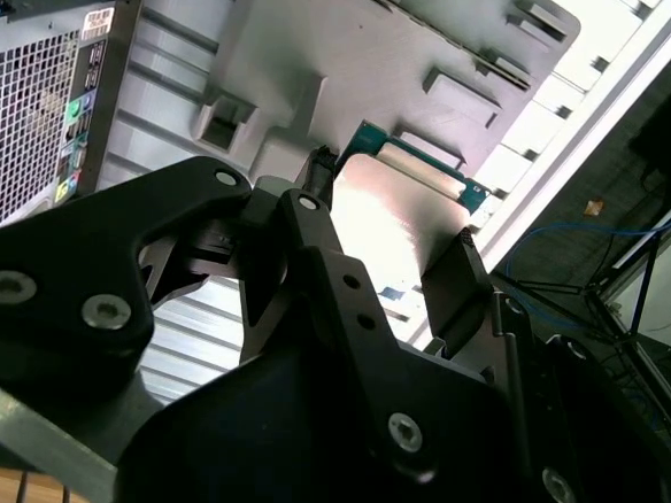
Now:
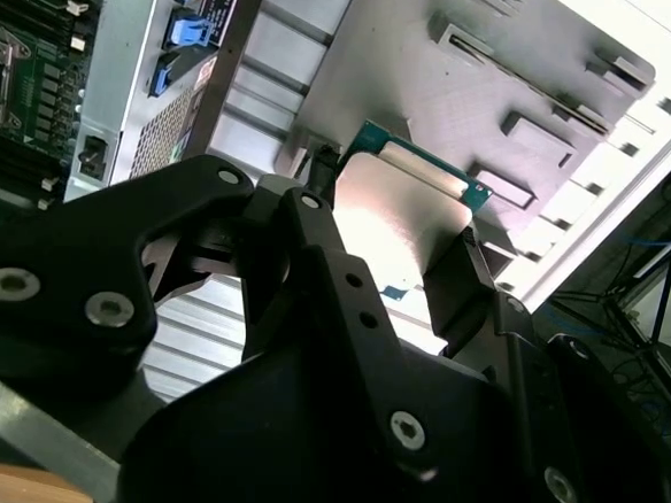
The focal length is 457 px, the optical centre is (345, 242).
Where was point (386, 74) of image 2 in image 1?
[297, 28]
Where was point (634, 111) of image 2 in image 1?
[562, 69]
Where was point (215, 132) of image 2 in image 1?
[122, 92]
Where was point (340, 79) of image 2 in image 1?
[249, 34]
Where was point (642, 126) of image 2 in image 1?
[573, 86]
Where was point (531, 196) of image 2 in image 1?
[460, 161]
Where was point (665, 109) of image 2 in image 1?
[598, 68]
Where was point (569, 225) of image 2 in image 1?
[506, 194]
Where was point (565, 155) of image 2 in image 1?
[492, 115]
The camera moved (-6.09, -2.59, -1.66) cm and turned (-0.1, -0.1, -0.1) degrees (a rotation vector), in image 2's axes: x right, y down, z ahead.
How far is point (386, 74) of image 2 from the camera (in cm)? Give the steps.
Same point in image 1: (297, 28)
Lens distortion: small
Without the rotation = (297, 28) rotated by (0.1, 0.1, 0.1) degrees = (298, 27)
Parallax in x = 298 - 386 = -88 px
Pixels from centre = 298 - 345 = -47 px
Depth = (focal length · move right - pixels from centre · move ahead) / parallax = (457 · (-6.09) - (-47) · (-1.66)) / (-88) = (-2783.13 - 78.02) / (-88) = -2861.15 / (-88) = 32.5 cm
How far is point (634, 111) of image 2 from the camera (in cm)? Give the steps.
Same point in image 1: (562, 69)
Lens distortion: small
Without the rotation = (562, 69) rotated by (0.1, 0.1, 0.1) degrees = (563, 68)
Parallax in x = 563 - 634 = -71 px
Pixels from centre = 563 - 345 = 218 px
Depth = (focal length · move right - pixels from centre · move ahead) / parallax = (457 · (-6.09) - 218 · (-1.66)) / (-71) = (-2783.13 - (-361.88)) / (-71) = -2421.25 / (-71) = 34.1 cm
